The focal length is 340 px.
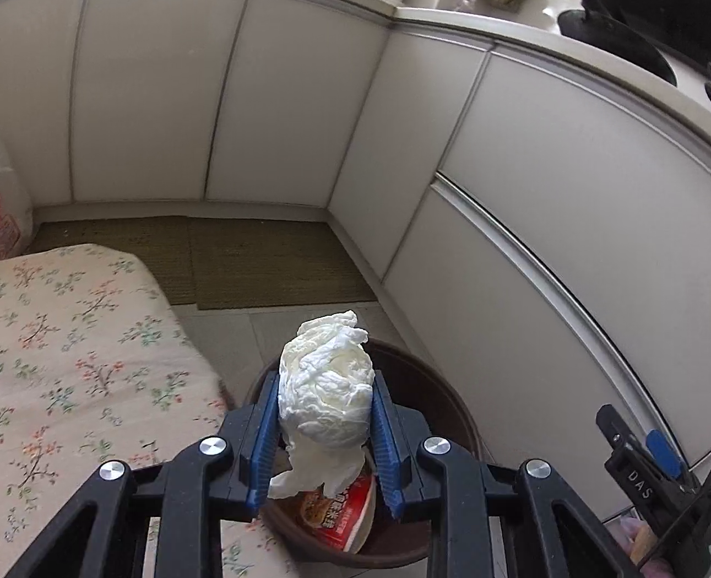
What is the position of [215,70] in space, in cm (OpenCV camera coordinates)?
(-32.7, -54.1, 65.6)

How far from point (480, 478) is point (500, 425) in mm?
583

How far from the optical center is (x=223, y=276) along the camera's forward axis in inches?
31.87

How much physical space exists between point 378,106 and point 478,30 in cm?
38.7

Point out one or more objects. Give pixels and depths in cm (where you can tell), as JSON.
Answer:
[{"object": "floral cloth", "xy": [27, 376]}, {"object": "greenish woven mat", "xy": [248, 260], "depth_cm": 89.0}]

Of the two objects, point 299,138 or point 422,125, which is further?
point 299,138

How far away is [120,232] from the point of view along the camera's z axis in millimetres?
781

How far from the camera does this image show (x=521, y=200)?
517mm

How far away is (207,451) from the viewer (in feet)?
0.22

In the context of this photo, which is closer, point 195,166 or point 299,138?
point 195,166

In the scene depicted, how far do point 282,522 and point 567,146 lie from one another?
23.71 inches

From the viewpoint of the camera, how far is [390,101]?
31.13 inches

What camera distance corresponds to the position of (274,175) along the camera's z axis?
3.104 feet

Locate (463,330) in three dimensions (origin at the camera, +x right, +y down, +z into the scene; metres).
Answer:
(0.212, 0.079, 0.638)

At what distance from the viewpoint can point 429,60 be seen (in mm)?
655

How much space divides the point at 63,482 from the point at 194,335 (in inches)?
19.33

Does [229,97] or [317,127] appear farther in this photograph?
[317,127]

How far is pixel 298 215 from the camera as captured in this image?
3.624ft
